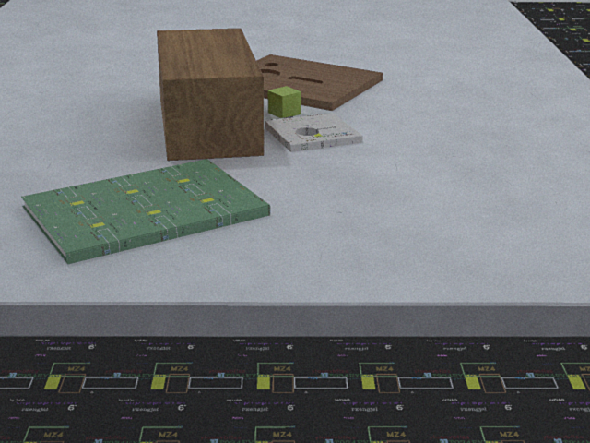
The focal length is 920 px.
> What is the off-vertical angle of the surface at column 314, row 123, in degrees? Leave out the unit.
89
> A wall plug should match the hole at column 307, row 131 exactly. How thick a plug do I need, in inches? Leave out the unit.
1.0
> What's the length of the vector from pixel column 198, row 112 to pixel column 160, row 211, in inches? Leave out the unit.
6.0
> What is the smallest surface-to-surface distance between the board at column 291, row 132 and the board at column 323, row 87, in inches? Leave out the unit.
1.2
